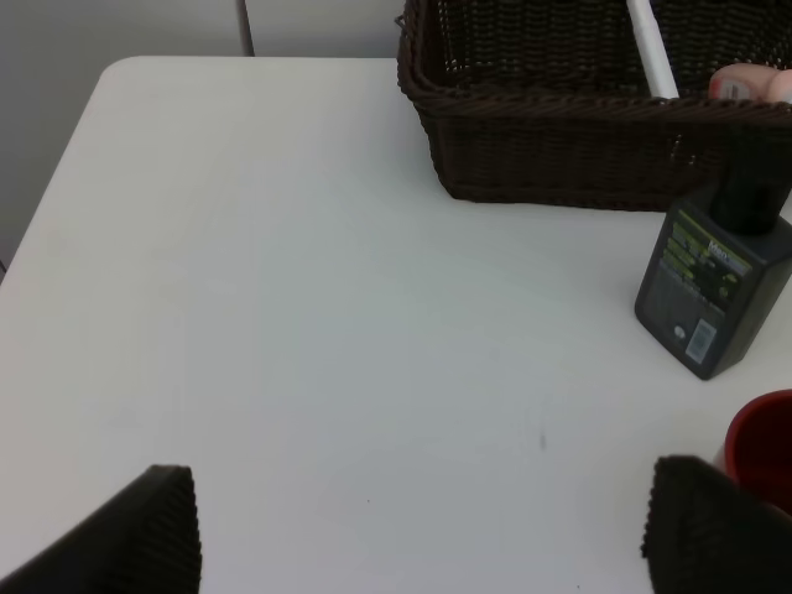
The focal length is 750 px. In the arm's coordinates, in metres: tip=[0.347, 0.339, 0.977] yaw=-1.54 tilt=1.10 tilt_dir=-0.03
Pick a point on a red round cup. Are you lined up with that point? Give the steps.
Red round cup: pixel (757, 448)
Where the gripper would land, going straight down: below the picture
Gap right in the picture ≈ 0.193 m
Gap up in the picture ≈ 0.125 m
Picture right, in the arm's axes = (cos(yaw), sin(yaw)) = (cos(-1.54), sin(-1.54)) = (0.031, -1.000)
Picture up, in the arm's axes = (-sin(yaw), cos(yaw)) = (1.000, 0.031)
Move = gap right * picture right + gap up * picture up = 0.193 * (0.031, -1.000) + 0.125 * (1.000, 0.031) = (0.131, -0.189) m
New position = tip + move = (0.347, 0.339) + (0.131, -0.189) = (0.478, 0.150) m
Distance to move = sqrt(0.131^2 + (-0.189)^2) = 0.230 m
Lined up (within 0.02 m)? 0.230 >= 0.02, so no
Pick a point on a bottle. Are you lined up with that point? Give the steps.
Bottle: pixel (719, 271)
Where the gripper would land, going straight down: below the picture
Gap right in the picture ≈ 0.184 m
Gap up in the picture ≈ 0.209 m
Picture right, in the arm's axes = (cos(yaw), sin(yaw)) = (cos(-1.54), sin(-1.54)) = (0.031, -1.000)
Picture up, in the arm's axes = (-sin(yaw), cos(yaw)) = (1.000, 0.031)
Move = gap right * picture right + gap up * picture up = 0.184 * (0.031, -1.000) + 0.209 * (1.000, 0.031) = (0.215, -0.178) m
New position = tip + move = (0.347, 0.339) + (0.215, -0.178) = (0.562, 0.161) m
Distance to move = sqrt(0.215^2 + (-0.178)^2) = 0.279 m
Lined up (within 0.02 m)? 0.279 >= 0.02, so no
